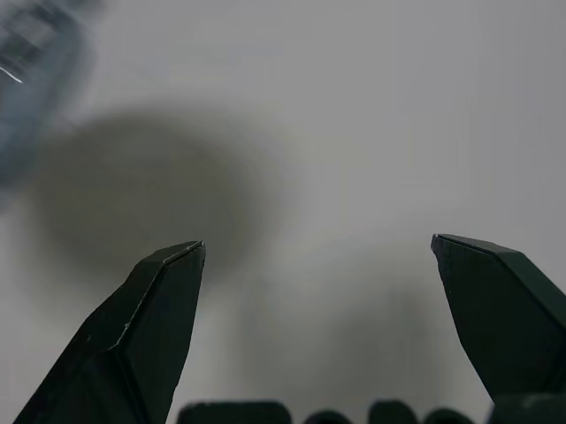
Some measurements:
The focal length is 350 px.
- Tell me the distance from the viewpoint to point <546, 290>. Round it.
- 7 cm
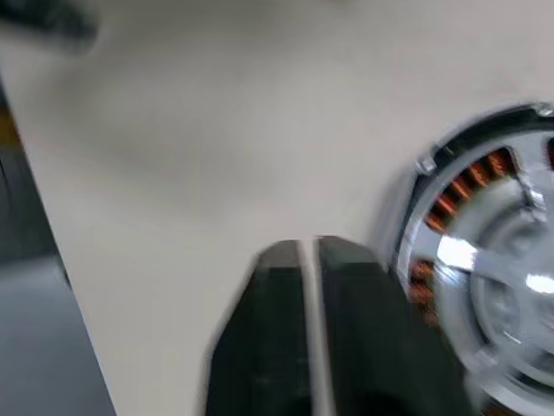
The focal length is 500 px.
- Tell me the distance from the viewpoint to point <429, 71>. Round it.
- 15 cm
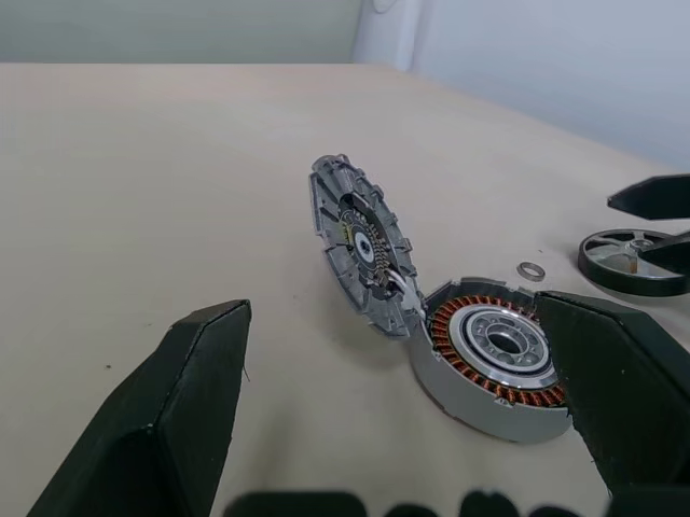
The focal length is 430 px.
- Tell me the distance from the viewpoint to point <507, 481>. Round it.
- 16 cm
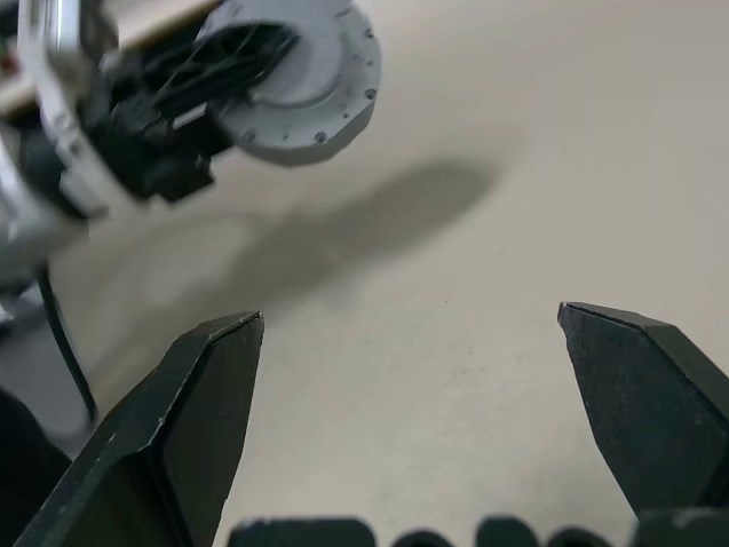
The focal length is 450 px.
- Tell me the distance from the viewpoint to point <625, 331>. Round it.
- 8 cm
